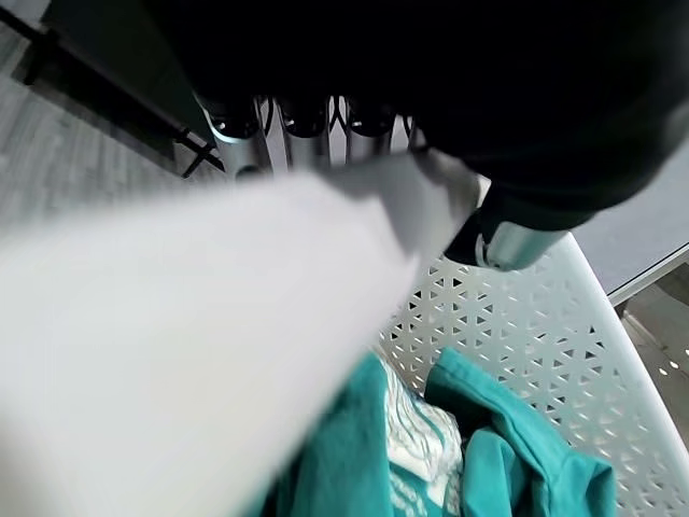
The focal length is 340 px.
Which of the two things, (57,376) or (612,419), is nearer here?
(57,376)

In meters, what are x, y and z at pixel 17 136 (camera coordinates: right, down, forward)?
(-0.991, -0.425, 0.978)

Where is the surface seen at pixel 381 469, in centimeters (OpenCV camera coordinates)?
(1.1, 7.1, 12.6)

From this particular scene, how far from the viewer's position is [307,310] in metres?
0.065

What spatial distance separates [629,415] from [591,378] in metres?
0.025

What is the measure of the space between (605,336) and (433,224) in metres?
0.153

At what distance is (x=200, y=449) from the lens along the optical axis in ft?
0.164

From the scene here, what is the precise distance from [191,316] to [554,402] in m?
0.217

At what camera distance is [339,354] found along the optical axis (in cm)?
7.0

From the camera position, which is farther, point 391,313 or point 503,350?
point 503,350

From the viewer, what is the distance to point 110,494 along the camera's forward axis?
4.3 centimetres

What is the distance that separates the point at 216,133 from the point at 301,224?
1.46 inches

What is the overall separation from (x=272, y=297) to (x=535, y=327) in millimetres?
186

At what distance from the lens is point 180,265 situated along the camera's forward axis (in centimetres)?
5.4

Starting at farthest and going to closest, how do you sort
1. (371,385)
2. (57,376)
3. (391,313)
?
(371,385) > (391,313) > (57,376)

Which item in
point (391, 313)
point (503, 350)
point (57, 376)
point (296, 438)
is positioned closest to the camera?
point (57, 376)

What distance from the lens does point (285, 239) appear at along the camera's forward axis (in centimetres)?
6.5

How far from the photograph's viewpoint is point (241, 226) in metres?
0.062

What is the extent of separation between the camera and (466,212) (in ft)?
0.327

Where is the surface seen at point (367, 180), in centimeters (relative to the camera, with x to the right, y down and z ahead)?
(0.4, -2.4, 8.0)

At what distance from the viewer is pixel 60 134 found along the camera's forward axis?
1125 millimetres

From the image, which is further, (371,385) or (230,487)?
(371,385)

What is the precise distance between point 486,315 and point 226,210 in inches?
7.44
